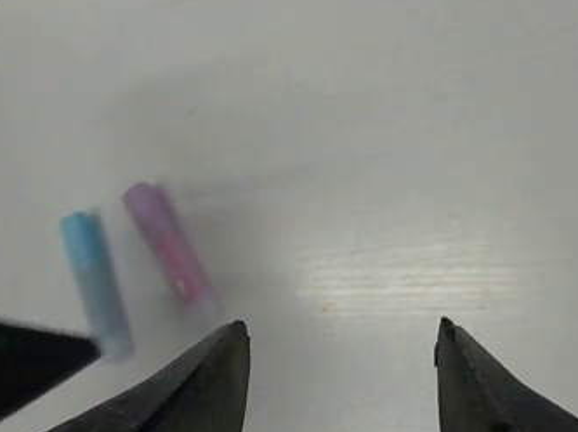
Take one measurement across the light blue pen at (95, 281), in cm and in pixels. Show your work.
True span: about 11.8 cm
Opposite edges: (77, 212), (117, 361)
Apparent span = sqrt((117 - 77)^2 + (361 - 212)^2) = 154 px
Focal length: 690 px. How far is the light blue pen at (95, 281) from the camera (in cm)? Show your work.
Distance from the camera = focal length * true span / apparent span = 690 * 11.8 / 154 = 52.9 cm
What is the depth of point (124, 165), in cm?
52.4
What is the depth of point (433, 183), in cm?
41.7
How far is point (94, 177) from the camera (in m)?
0.54
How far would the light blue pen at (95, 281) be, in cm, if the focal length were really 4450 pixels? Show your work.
Distance from the camera = focal length * true span / apparent span = 4450 * 11.8 / 154 = 341.0 cm
